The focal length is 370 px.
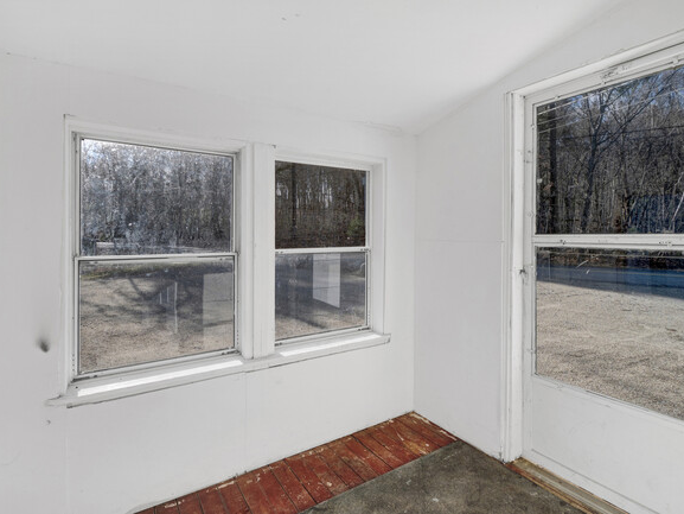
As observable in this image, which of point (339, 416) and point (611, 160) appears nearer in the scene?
point (611, 160)

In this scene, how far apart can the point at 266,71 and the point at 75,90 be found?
3.03 feet

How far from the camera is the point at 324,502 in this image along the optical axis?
2.03 metres

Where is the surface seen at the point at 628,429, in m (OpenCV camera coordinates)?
(1.46, 0.88, 1.95)

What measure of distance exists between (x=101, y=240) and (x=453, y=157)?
7.45ft

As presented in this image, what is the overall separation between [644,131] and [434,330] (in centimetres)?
172

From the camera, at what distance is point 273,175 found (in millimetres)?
2362

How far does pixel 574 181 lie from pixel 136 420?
2744 mm

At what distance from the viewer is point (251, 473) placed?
2257 millimetres

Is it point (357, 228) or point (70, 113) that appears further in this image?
point (357, 228)

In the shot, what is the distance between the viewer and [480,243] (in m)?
2.50

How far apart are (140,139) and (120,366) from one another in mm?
1249

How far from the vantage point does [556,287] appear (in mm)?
2269

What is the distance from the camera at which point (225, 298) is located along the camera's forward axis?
7.66 ft

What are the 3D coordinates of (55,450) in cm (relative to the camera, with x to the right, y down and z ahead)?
(-137, 92, 174)

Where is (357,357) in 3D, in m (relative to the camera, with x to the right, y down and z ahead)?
(0.11, 0.73, 2.72)

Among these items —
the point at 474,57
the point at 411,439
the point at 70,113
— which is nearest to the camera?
the point at 70,113

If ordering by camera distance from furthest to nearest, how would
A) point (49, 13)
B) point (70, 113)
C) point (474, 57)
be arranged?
point (474, 57), point (70, 113), point (49, 13)

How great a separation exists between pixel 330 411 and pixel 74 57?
2.48 m

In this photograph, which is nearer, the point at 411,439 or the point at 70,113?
the point at 70,113

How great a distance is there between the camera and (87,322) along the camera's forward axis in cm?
192

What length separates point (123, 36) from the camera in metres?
1.61

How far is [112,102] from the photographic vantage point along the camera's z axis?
185 cm
